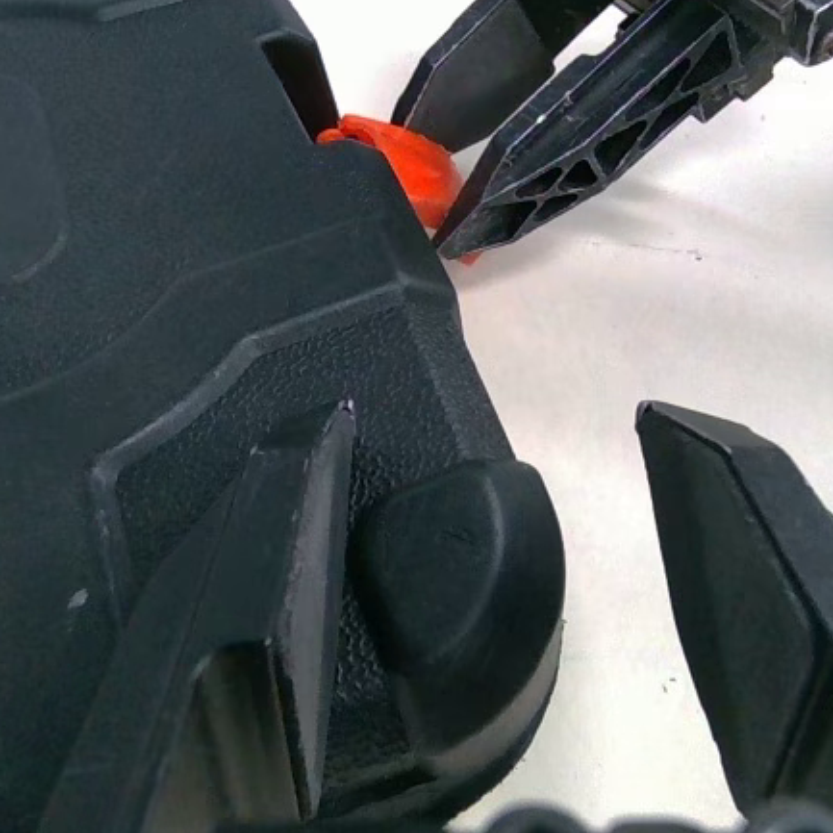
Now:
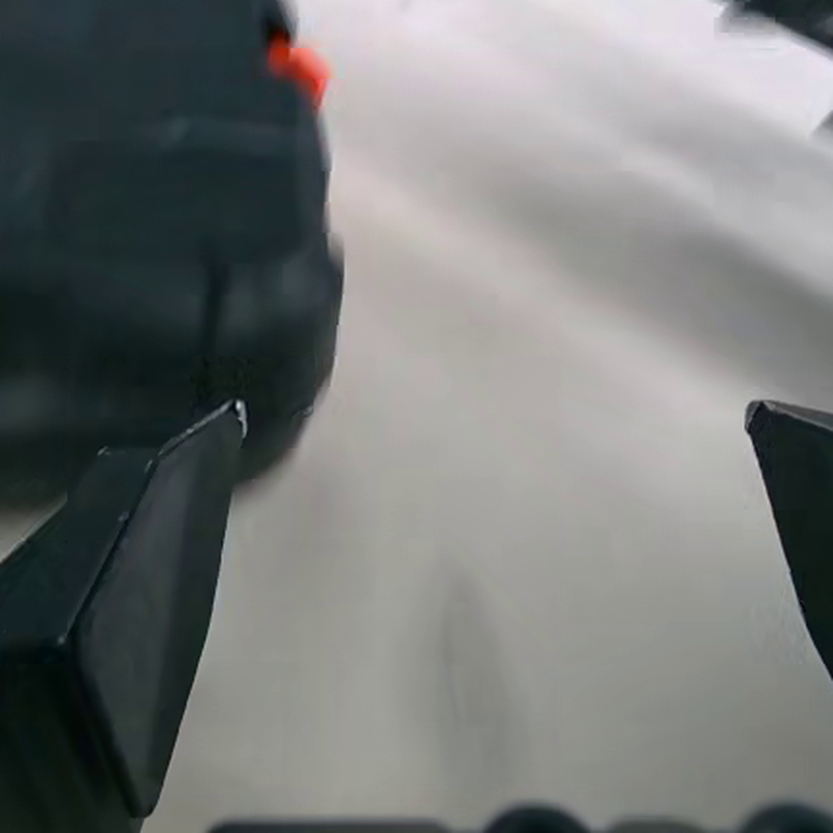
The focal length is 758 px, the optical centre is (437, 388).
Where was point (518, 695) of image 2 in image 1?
out of view
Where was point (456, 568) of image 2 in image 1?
hidden
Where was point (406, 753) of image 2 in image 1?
out of view
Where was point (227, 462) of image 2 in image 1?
on the gripper
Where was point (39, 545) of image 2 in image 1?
on the gripper
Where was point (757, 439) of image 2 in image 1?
on the gripper
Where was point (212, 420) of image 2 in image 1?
on the gripper
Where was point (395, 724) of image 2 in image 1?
out of view
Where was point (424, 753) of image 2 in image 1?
out of view
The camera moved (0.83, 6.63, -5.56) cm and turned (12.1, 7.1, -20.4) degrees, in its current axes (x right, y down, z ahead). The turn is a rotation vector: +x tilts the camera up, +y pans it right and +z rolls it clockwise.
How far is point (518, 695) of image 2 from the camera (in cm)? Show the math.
In image 1: out of view, so can't triangulate
Estimated depth ~ 15.0 cm
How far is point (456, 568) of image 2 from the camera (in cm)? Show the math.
In image 1: hidden, so can't triangulate
Estimated depth ~ 16.5 cm
